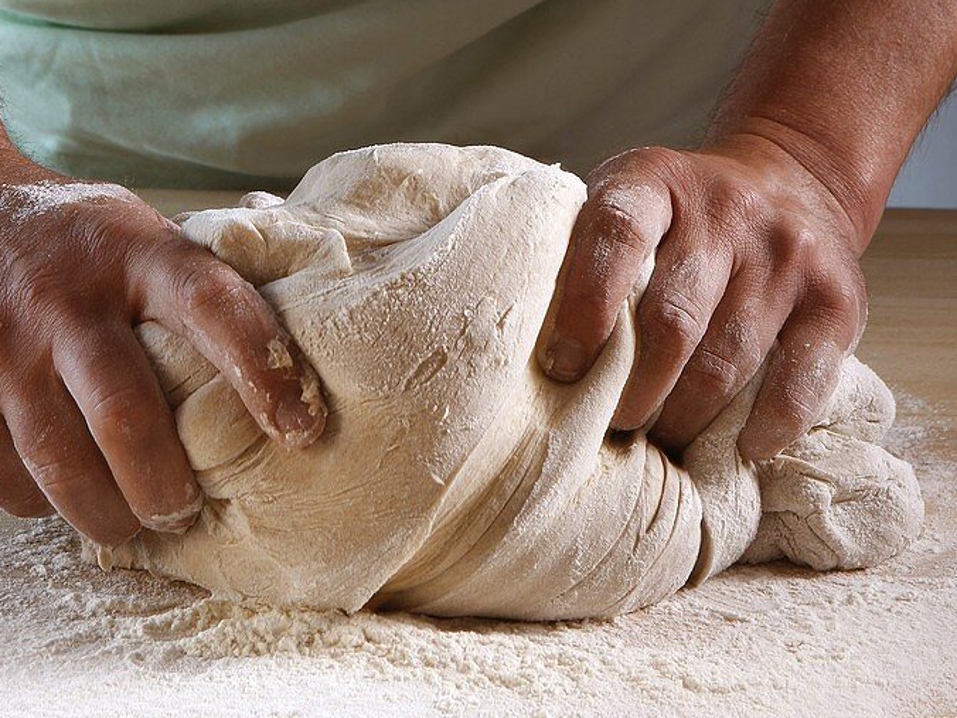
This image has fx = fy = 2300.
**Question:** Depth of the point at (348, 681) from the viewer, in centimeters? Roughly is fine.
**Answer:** 70 centimeters

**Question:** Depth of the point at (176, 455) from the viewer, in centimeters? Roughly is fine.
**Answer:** 72 centimeters

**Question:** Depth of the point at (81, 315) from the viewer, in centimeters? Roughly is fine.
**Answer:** 72 centimeters

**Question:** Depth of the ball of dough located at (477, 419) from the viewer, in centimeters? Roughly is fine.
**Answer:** 70 centimeters

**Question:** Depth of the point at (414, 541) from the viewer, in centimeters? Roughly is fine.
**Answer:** 70 centimeters

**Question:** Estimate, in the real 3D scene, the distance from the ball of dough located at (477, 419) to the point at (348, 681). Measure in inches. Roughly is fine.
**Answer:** 4 inches

